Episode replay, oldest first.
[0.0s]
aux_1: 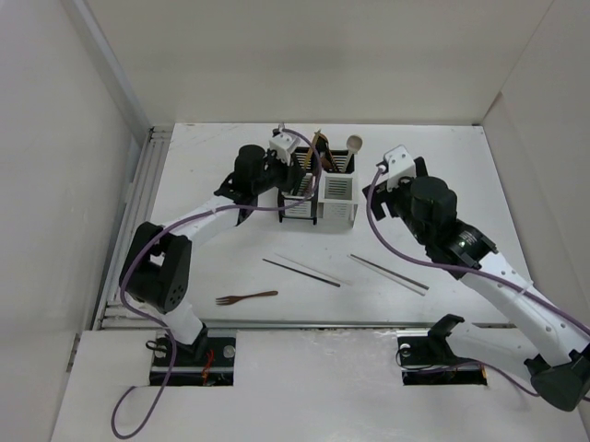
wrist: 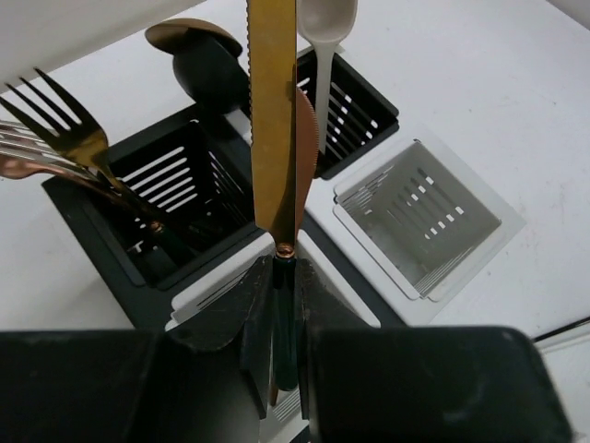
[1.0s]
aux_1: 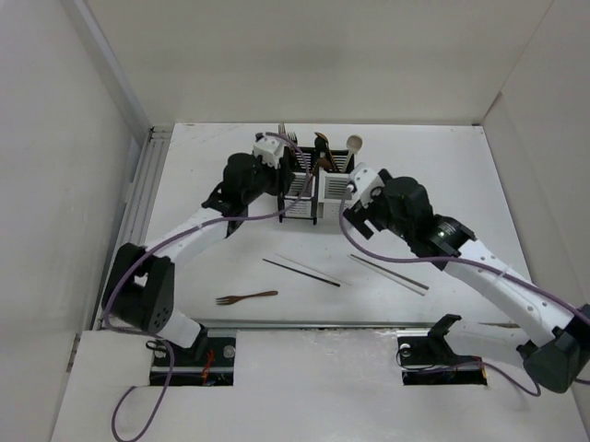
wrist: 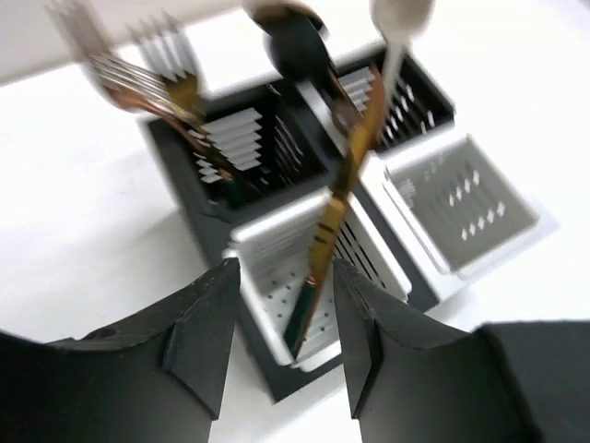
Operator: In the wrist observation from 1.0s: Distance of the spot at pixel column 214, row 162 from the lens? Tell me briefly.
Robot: Around 24.4 centimetres.
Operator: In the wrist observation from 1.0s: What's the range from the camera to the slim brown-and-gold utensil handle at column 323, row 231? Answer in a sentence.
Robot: It's about 22.8 centimetres away.
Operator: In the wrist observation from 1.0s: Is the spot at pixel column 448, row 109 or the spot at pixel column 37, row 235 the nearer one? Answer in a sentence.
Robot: The closer one is the spot at pixel column 448, row 109.
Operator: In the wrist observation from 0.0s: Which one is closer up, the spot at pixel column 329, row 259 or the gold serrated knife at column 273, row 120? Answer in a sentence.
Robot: The gold serrated knife at column 273, row 120 is closer to the camera.
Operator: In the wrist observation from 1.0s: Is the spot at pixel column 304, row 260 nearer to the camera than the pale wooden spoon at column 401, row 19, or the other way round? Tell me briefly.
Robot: The pale wooden spoon at column 401, row 19.
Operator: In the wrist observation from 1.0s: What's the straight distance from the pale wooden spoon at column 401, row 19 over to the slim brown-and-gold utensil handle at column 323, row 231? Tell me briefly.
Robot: ~17.5 centimetres
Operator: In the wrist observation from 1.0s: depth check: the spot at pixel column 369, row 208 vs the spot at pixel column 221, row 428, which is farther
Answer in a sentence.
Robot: I think the spot at pixel column 221, row 428.
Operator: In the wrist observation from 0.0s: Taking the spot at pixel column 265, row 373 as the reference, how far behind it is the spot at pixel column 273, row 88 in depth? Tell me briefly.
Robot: Approximately 2.7 centimetres.
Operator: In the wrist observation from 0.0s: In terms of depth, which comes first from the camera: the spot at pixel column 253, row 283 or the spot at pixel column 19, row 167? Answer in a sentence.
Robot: The spot at pixel column 253, row 283 is the nearer one.
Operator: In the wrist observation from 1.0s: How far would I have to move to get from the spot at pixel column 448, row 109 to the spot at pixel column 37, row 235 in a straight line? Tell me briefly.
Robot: About 36.3 centimetres, straight-line.
